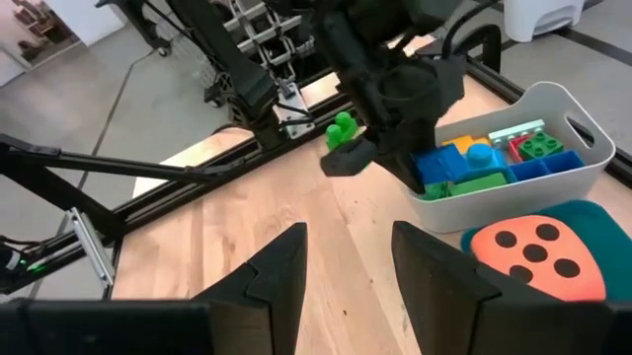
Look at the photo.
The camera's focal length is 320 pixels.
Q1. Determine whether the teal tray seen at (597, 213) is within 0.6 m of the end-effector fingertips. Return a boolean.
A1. true

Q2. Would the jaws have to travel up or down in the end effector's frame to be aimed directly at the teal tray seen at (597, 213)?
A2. down

